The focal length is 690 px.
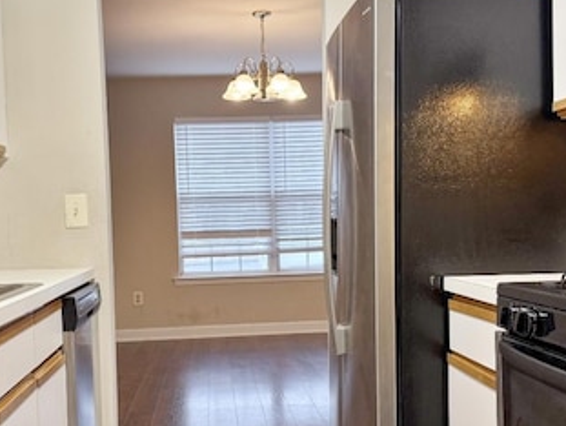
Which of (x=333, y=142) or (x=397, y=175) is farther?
(x=333, y=142)

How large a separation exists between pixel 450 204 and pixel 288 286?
4.63 meters

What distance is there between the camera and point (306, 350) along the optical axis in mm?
5570

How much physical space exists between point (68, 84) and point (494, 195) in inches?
64.6

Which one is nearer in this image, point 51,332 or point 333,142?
point 51,332

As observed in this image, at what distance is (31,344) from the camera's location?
1717 millimetres

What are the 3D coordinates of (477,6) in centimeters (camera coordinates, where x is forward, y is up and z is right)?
(201, 57, 54)

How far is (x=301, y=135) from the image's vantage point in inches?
260

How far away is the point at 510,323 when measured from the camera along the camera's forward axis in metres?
1.47

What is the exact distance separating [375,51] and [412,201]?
424 mm

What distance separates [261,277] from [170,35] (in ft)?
8.10

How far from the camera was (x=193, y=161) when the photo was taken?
646cm

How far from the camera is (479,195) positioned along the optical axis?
1978 mm

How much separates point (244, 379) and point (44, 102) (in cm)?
254

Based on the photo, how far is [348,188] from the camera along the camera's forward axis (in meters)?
2.27

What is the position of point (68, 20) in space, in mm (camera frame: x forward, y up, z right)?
(2687, 729, -824)

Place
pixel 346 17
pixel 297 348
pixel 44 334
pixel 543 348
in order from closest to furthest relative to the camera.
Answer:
pixel 543 348
pixel 44 334
pixel 346 17
pixel 297 348

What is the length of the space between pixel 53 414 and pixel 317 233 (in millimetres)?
4874

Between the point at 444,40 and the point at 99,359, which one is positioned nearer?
the point at 444,40

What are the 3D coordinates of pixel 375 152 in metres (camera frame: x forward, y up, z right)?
(1.97, 0.17, 0.26)

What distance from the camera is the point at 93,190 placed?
2672 millimetres

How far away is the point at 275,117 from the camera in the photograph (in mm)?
6562

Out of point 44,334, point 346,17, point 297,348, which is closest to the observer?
point 44,334
